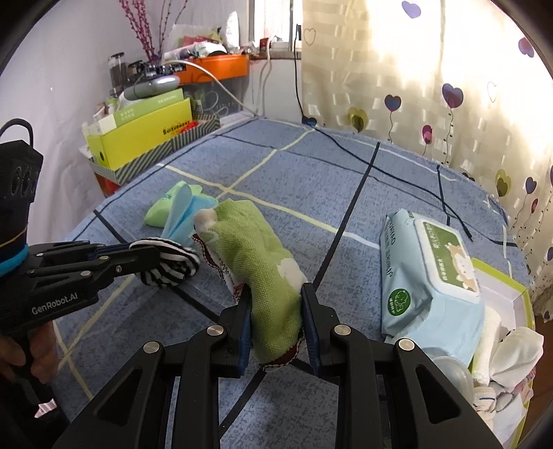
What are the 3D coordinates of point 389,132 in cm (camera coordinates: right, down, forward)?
(29.1, -26.3, 44.4)

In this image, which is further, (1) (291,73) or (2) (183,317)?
(1) (291,73)

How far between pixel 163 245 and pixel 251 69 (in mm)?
677

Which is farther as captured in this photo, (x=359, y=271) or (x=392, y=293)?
(x=359, y=271)

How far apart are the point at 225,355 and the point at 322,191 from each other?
0.896ft

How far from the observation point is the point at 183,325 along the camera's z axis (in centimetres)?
16.5

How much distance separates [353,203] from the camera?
0.286 m

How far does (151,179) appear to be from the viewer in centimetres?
32.0

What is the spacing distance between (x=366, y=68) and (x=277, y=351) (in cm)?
56.2

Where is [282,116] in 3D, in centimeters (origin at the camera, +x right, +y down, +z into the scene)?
(2.3, -38.5, 61.7)

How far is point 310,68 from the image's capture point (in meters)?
0.412

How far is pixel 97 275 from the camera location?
0.310ft

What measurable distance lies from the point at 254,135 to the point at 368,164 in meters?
0.259

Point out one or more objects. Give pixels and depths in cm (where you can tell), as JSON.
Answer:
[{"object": "bed", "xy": [277, 165], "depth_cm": 35.2}, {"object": "open box", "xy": [501, 276]}]

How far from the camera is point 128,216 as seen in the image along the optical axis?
256 mm

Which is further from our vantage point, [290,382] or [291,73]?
[291,73]

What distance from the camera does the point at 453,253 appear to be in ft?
0.463

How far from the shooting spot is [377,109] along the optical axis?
42.1 cm
